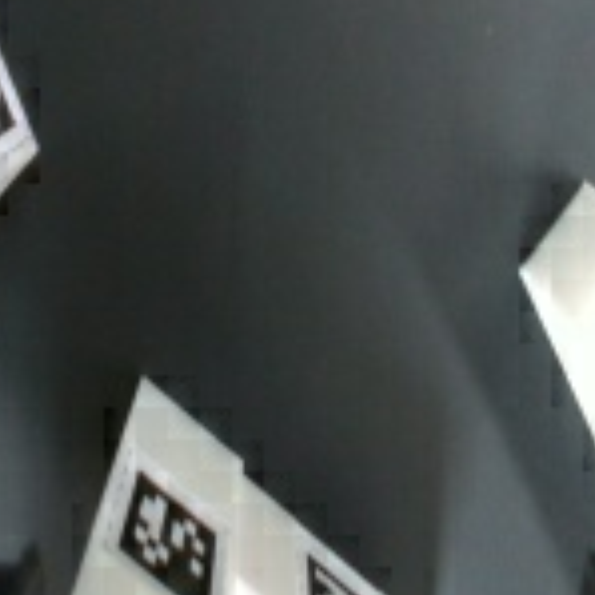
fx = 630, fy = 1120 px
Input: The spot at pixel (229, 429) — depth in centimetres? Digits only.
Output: 17.1
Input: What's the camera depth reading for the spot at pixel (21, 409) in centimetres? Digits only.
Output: 16.8
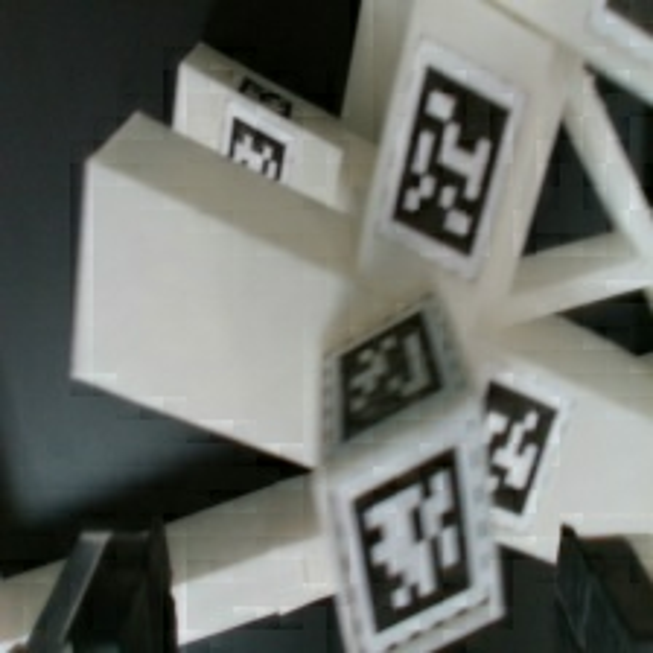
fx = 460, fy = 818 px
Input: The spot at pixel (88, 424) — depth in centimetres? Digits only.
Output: 23.0
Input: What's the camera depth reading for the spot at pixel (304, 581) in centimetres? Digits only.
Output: 22.2
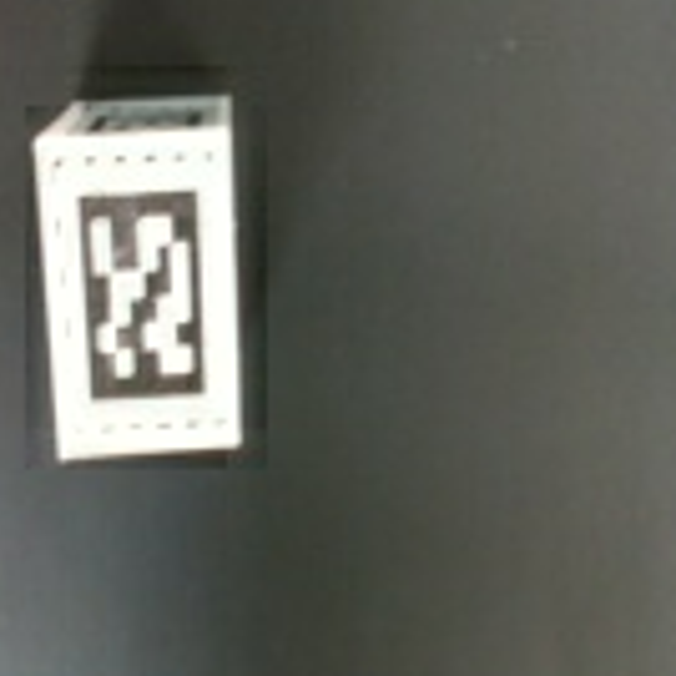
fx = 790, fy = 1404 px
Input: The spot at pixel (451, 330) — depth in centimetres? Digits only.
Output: 16.9
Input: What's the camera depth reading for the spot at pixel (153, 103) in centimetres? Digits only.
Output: 15.4
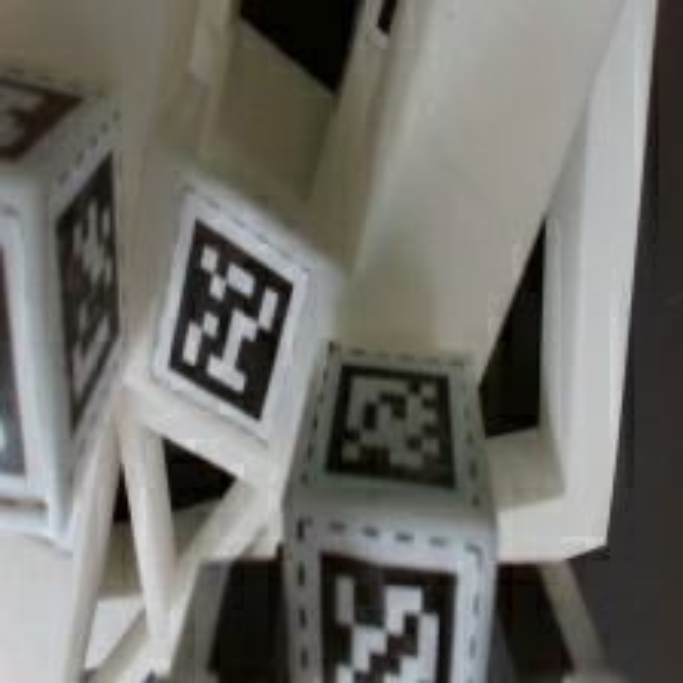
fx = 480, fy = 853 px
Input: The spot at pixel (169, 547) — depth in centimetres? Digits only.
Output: 12.6
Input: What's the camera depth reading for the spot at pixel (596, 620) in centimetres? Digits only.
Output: 26.1
